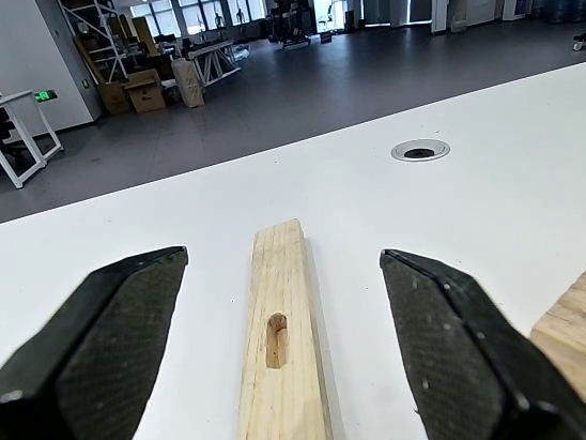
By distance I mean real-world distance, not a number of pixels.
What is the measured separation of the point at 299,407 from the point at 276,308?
0.055 m

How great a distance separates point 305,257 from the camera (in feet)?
0.708

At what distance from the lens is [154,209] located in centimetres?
35.3

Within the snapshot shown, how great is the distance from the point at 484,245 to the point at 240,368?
0.559 ft

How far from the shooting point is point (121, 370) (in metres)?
0.062

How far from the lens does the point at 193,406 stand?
15.5 centimetres

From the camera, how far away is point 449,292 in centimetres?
6.5

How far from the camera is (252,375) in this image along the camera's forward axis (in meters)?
0.139

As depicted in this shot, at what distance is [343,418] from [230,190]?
27.0 cm

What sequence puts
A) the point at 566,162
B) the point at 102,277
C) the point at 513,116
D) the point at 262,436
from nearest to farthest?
1. the point at 102,277
2. the point at 262,436
3. the point at 566,162
4. the point at 513,116

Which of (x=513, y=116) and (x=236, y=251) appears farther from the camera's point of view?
(x=513, y=116)

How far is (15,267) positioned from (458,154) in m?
0.446

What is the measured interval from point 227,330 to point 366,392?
8.8 centimetres

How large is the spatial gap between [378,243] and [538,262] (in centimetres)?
9.4

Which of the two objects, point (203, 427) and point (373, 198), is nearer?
point (203, 427)

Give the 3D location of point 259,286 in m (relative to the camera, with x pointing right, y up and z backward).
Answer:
(-0.020, -0.039, -0.188)

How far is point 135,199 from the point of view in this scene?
0.384 m

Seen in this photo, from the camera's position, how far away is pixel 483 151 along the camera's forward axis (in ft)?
1.093

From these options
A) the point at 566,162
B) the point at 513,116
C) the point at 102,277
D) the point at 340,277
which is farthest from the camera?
the point at 513,116

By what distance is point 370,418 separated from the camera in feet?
0.450

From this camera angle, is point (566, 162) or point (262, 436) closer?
point (262, 436)

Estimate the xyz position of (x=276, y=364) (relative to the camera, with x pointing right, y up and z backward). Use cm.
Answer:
(-0.8, -6.8, -14.9)

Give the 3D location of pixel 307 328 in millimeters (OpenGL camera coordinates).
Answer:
(7, -53, -155)
